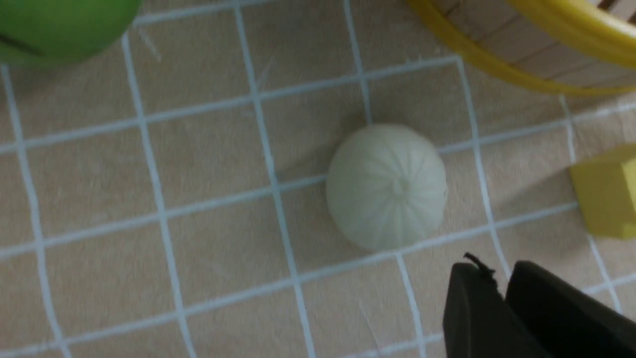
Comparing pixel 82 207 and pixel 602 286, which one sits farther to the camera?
pixel 602 286

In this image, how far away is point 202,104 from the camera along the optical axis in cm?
19.2

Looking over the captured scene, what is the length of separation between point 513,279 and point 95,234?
158 mm

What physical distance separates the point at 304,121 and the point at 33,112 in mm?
110

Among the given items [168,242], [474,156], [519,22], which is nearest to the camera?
[519,22]

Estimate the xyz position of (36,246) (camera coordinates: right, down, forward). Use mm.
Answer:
(-114, 25, 181)

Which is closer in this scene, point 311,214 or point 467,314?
point 467,314

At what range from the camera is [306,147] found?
19.8 centimetres

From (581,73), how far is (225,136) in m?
0.15

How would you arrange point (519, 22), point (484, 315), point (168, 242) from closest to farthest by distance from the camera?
point (484, 315) < point (519, 22) < point (168, 242)

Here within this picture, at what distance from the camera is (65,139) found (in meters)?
0.18

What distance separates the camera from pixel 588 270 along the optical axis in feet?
0.70

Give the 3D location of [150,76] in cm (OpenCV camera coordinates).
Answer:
(-7.1, -4.5, 18.9)

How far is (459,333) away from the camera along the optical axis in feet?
0.32

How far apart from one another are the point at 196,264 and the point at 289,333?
50 millimetres

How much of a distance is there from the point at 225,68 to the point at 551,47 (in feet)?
0.43

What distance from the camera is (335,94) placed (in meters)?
0.20

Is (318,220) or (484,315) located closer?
(484,315)

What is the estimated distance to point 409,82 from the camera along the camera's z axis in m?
0.20

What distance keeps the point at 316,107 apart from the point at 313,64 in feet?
0.06

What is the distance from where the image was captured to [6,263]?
0.587 feet

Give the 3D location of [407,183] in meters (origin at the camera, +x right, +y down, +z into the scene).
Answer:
(0.034, 0.000, 0.176)

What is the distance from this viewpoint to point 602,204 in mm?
201
